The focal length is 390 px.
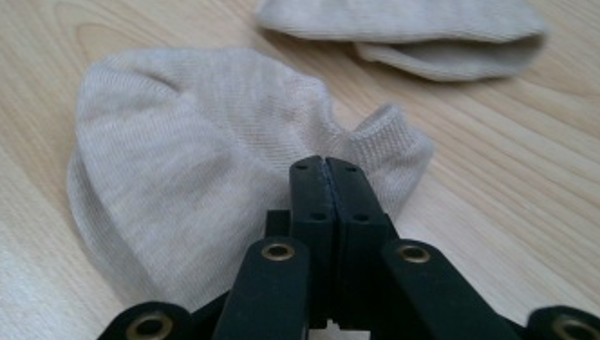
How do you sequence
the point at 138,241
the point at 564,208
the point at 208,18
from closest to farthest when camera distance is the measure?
the point at 138,241
the point at 564,208
the point at 208,18

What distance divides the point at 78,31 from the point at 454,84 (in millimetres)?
141

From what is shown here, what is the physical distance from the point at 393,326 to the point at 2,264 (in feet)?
0.327

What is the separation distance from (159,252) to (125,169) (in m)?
0.020

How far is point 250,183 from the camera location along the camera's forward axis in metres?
0.093

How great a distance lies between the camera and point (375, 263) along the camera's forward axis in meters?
0.072

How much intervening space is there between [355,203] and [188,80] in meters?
0.053

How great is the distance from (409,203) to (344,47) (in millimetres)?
67

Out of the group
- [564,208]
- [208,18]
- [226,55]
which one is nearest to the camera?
[226,55]

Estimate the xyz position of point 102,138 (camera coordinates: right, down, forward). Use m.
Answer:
(-0.046, -0.007, 0.089)

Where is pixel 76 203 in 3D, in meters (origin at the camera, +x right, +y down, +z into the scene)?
(-0.062, 0.009, 0.107)

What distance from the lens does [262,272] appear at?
0.062 m

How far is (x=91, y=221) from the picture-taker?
0.331 ft

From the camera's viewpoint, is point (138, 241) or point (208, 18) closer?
point (138, 241)

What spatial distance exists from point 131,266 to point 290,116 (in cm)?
5.3

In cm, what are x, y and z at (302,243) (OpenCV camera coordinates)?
(0.0, 1.3, 6.8)

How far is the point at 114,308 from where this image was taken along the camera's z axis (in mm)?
99

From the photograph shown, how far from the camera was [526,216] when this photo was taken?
12.7 centimetres

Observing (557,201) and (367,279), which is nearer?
(367,279)

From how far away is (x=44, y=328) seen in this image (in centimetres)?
9.4

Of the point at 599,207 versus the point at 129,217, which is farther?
the point at 599,207

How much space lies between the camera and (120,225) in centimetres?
8.2

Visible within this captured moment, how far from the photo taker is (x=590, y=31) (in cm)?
17.8
